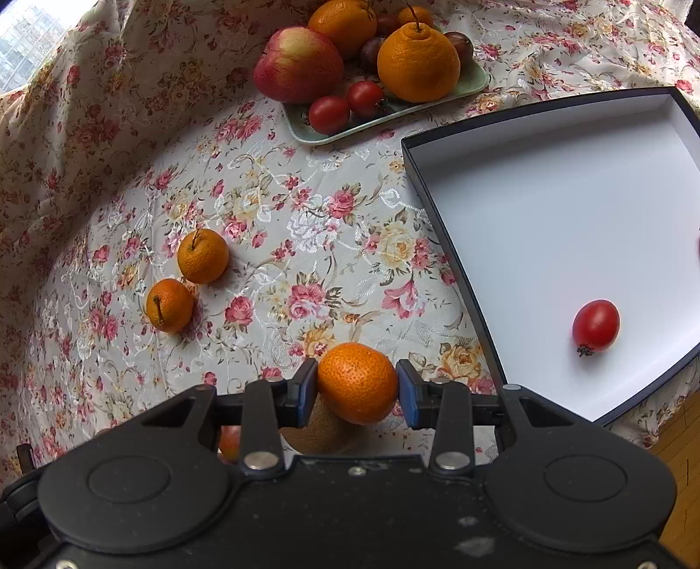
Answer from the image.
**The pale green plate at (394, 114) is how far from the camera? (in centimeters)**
23.8

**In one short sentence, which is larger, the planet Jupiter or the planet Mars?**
Jupiter is much larger than Mars.

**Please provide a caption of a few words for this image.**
Robotic gripper holding an orange fruit

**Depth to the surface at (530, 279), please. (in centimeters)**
20.0

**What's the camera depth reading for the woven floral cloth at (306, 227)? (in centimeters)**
24.0

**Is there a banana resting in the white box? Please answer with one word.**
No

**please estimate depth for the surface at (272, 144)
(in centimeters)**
26.6

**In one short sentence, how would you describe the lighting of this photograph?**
The scene is lit well enough for the objects to be seen clearly.

